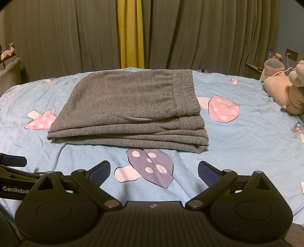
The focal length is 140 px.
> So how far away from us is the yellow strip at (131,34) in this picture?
962 millimeters
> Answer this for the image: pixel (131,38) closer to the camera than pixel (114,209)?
no
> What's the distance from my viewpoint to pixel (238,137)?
283 millimeters
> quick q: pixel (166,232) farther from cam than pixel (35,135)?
no
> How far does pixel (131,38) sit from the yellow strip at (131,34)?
34 millimeters
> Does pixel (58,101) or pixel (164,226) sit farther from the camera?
pixel (58,101)
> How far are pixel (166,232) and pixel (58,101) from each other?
487 millimeters
